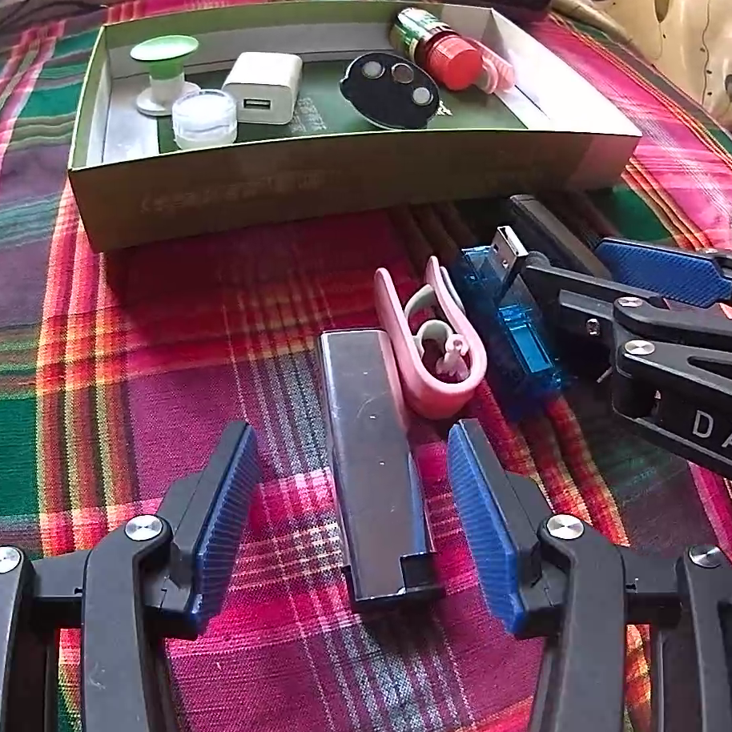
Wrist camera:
Q: If I nudge the flat dark metal bar at x=373, y=467 closer to the translucent blue USB stick at x=514, y=321, which way does it travel in the photo, left or right?
A: right
Q: If the image were cropped to keep only x < width / 2, would the translucent blue USB stick at x=514, y=321 be cut out?
A: yes
